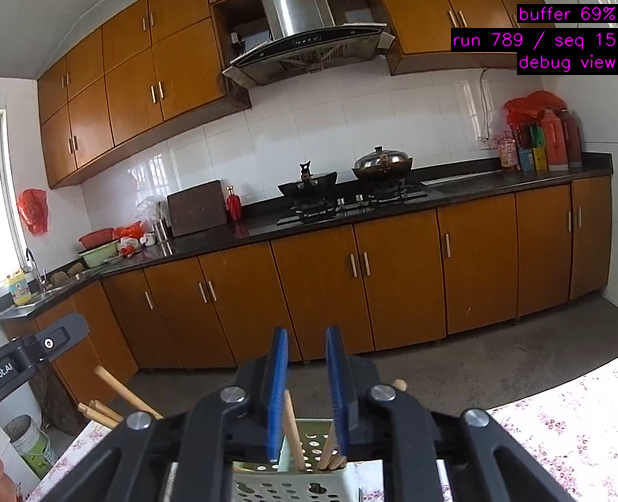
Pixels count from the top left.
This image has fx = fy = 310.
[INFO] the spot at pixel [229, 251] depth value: 1.38 meters
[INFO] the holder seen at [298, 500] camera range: 0.22 meters
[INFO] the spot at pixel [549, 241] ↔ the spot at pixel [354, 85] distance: 1.36 meters
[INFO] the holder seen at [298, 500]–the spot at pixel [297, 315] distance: 1.22 meters
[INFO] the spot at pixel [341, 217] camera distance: 1.28 meters
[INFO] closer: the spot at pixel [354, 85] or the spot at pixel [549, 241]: the spot at pixel [549, 241]
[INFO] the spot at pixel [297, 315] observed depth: 1.43 meters
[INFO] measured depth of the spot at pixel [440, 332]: 1.38 meters
